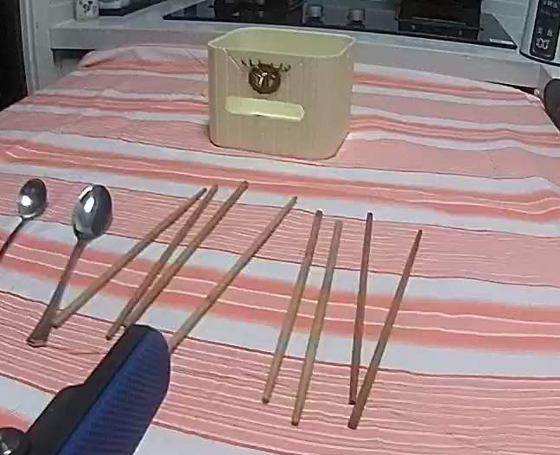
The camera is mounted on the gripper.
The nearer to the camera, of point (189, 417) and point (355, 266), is point (189, 417).
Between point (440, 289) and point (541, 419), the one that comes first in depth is point (541, 419).
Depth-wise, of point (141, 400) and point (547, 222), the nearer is point (141, 400).
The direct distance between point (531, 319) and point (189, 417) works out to 0.262 m.
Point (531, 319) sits 0.375 m from the camera.
